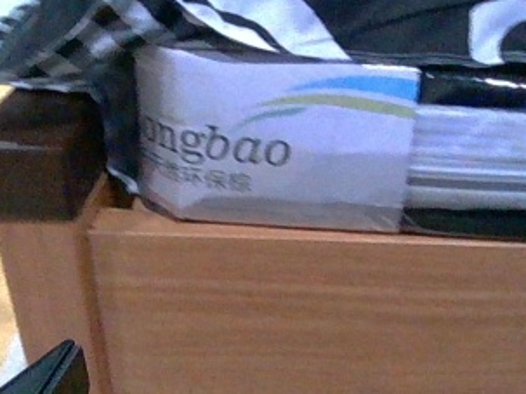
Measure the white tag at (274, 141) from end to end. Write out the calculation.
True span: about 12.6 cm
Edge pixels: (140, 131), (409, 152)
Span in the image = sqrt((409 - 140)^2 + (152 - 131)^2) = 270 px
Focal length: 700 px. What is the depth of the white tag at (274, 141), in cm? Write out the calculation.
Depth = focal length * true span / span in the image = 700 * 12.6 / 270 = 32.7 cm
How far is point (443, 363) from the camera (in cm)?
36.3
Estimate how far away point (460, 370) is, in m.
0.365
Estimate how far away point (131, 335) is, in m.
0.358
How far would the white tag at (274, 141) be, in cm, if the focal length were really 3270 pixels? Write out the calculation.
Depth = focal length * true span / span in the image = 3270 * 12.6 / 270 = 152.6 cm
